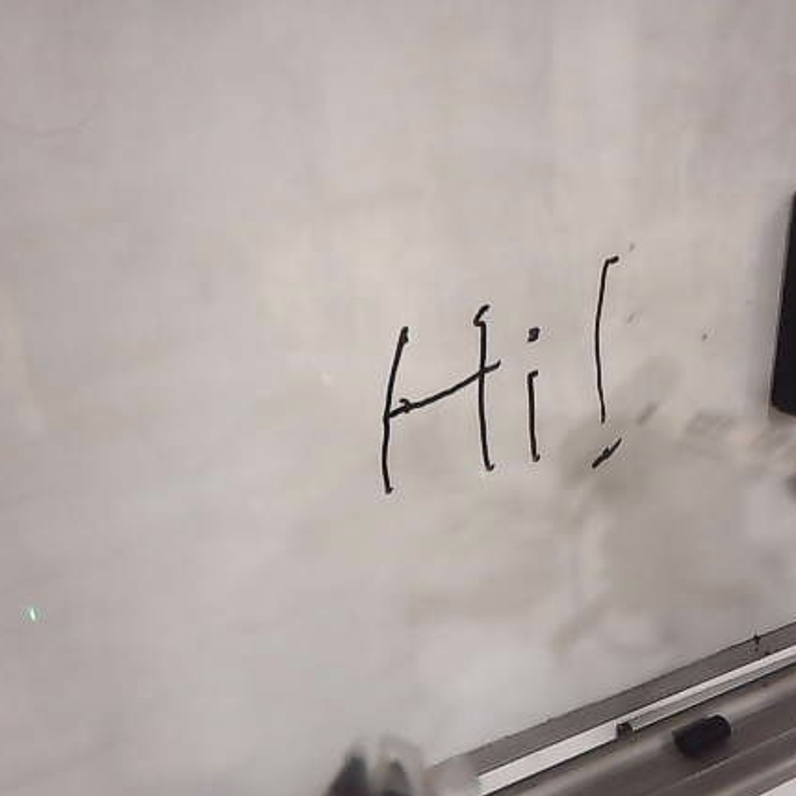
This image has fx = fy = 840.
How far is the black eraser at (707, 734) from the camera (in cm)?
55.0
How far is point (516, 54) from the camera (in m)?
0.341
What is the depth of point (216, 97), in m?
0.299
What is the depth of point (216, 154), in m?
0.306
